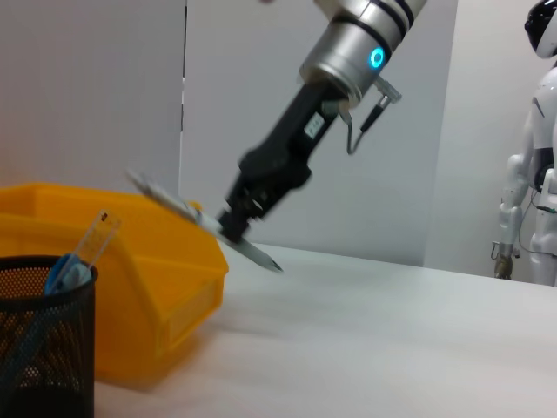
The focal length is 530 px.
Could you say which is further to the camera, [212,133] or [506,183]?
[506,183]

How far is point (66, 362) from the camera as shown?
315 mm

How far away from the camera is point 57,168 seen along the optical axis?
1.912 ft

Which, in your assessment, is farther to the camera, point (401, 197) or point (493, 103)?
point (493, 103)

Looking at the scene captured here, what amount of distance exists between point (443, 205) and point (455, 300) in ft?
6.111

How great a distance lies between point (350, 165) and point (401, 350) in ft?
1.181

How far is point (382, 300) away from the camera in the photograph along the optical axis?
629mm

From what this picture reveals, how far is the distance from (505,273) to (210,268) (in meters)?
1.973

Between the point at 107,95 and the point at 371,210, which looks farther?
the point at 371,210

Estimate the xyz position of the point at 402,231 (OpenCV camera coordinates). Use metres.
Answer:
(0.196, 0.030, 0.800)

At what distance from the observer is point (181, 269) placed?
0.508 metres

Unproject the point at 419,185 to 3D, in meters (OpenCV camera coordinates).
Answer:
(0.217, -0.038, 0.783)

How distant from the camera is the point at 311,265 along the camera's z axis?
75.1 cm

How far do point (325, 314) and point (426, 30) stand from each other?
0.432m

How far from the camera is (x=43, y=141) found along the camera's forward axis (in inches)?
21.95

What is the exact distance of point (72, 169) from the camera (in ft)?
1.995

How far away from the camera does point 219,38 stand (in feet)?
2.658

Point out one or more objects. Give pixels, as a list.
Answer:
- clear ruler [91, 246]
